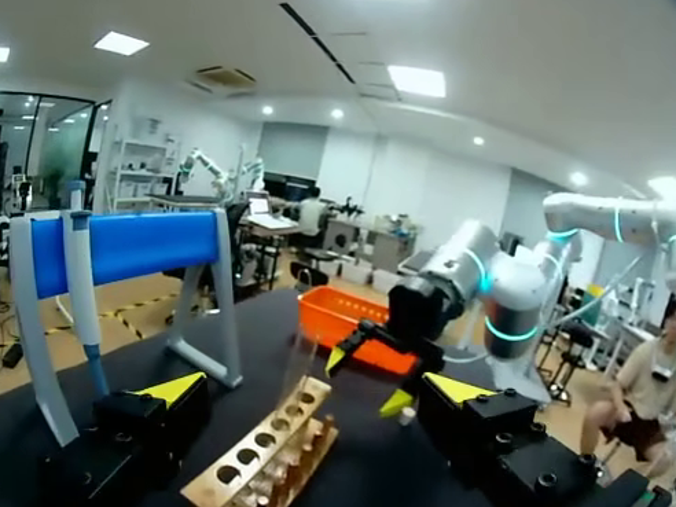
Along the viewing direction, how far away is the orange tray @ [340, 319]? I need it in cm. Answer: Approximately 60.1 centimeters.
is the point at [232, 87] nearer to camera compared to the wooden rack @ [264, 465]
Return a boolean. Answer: False
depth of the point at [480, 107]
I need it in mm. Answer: Approximately 2967 millimeters.
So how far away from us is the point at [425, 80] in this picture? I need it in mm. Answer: Approximately 2664 millimeters.
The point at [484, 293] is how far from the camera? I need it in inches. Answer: Approximately 17.2 inches.
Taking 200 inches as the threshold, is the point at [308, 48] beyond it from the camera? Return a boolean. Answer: False
